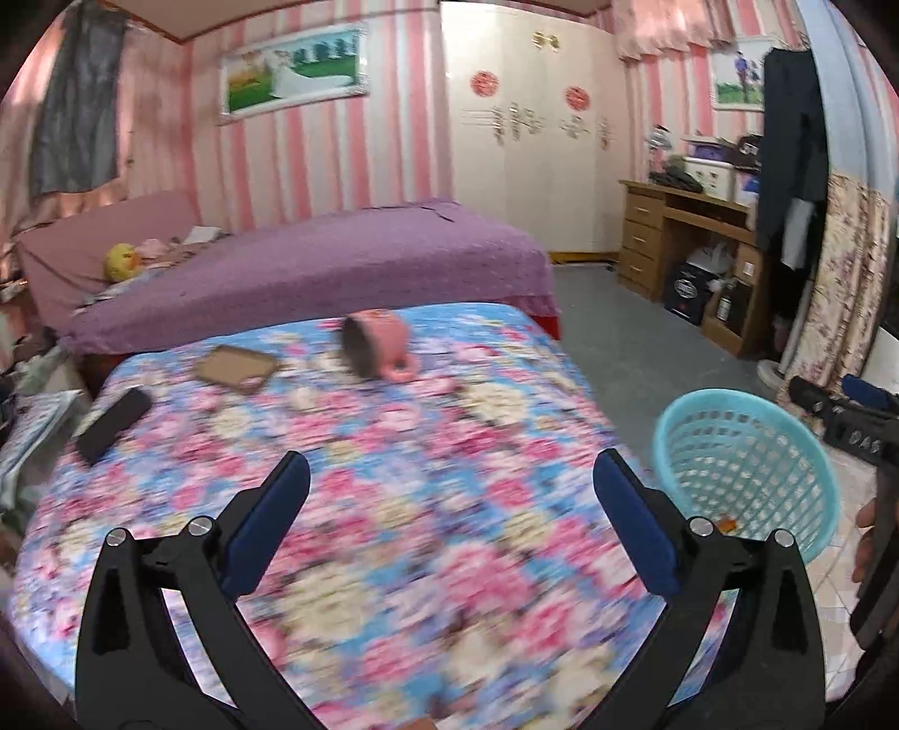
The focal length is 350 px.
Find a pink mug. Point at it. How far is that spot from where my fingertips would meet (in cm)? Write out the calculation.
Where the fingertips would meet: at (448, 448), depth ≈ 13.1 cm
Pink mug: at (372, 336), depth ≈ 36.9 cm
Forward = object depth - fingertip depth = 36.9 - 13.1 = 23.8 cm
Right of the fingertips ≈ -8.2 cm
Down from the fingertips ≈ -5.8 cm
Straight-line distance = √(forward² + right² + down²) = √(23.8² + (-8.2)² + (-5.8)²) = 25.8 cm
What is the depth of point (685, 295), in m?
1.66
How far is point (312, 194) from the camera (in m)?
2.53
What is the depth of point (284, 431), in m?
0.33
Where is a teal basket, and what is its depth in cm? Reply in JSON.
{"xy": [731, 455], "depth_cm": 33.5}
